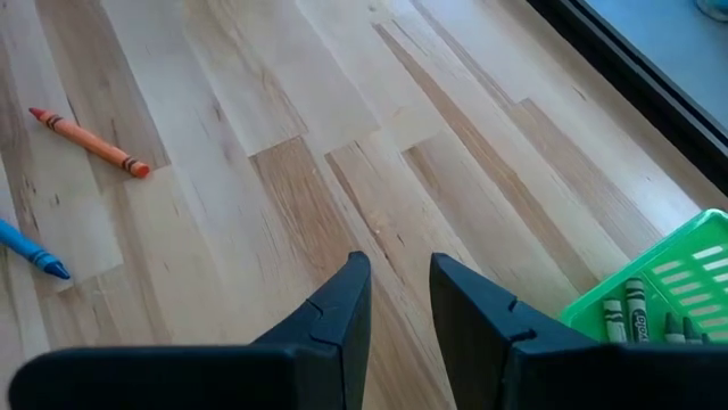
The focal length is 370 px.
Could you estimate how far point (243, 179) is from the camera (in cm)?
23.3

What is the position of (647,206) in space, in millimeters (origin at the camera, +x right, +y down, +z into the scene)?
(187, 1, 248)

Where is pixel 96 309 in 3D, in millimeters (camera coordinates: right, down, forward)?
(-147, 56, 196)

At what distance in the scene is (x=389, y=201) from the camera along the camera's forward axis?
0.772 ft

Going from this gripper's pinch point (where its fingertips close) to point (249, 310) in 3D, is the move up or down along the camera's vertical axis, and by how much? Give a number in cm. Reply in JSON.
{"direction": "down", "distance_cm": 3.9}

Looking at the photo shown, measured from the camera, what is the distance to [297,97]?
26.3 cm

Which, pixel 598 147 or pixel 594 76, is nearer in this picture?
pixel 598 147

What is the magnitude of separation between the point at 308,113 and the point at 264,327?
14.3 centimetres

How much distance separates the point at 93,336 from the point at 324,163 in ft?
0.52

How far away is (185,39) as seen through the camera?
0.909 feet

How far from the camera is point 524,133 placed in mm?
265

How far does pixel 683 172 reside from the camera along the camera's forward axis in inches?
10.30

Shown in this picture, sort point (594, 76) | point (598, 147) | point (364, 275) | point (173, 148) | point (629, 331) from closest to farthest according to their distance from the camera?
1. point (364, 275)
2. point (629, 331)
3. point (173, 148)
4. point (598, 147)
5. point (594, 76)

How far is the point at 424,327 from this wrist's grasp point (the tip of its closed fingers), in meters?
0.11

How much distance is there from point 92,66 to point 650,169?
1.323 ft

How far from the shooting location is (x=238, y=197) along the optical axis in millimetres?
228

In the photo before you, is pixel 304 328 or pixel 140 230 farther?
pixel 140 230

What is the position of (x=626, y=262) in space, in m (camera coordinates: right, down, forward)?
(0.160, 0.036, 0.230)

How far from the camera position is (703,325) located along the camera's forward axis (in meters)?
0.21

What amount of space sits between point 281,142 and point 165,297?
0.12 metres

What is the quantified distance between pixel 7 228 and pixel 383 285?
0.21 m

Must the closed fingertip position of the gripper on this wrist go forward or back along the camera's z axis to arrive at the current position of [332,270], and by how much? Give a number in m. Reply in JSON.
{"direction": "forward", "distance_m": 0.105}

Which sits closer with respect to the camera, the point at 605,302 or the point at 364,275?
the point at 364,275

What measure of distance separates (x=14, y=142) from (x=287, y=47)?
0.615 feet

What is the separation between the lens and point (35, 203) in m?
0.22

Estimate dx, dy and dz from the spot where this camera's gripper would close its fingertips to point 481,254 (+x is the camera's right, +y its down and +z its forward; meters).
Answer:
(0.057, 0.012, 0.116)

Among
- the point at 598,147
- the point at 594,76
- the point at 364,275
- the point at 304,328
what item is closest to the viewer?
the point at 304,328
